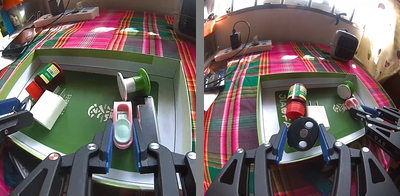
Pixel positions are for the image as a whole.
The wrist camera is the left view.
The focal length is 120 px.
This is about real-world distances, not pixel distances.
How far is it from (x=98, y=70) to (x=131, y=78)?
0.064m

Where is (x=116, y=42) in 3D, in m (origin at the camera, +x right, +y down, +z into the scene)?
(0.033, -0.110, 0.230)

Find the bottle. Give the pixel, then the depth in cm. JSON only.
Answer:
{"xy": [49, 76], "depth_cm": 15.6}

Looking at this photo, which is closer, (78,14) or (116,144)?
(116,144)

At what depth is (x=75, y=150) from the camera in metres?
0.124

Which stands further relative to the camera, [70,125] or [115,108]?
[70,125]

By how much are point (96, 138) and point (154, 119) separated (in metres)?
0.064

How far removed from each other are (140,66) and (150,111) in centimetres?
6.6

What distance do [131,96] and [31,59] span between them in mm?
183

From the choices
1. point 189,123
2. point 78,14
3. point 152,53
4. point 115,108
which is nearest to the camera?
point 189,123

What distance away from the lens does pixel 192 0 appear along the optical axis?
14.0 centimetres

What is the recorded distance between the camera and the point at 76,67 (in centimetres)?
19.4

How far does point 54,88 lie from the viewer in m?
0.165

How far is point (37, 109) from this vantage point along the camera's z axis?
0.136 metres

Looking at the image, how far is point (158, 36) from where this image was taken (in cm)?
23.2

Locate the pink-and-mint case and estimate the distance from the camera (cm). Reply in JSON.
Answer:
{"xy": [122, 127], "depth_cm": 10.7}

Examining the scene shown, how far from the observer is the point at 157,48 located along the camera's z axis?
0.206 m

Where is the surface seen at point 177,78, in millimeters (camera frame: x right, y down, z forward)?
(100, -24, 133)

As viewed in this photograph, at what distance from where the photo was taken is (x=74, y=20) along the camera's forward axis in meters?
0.344
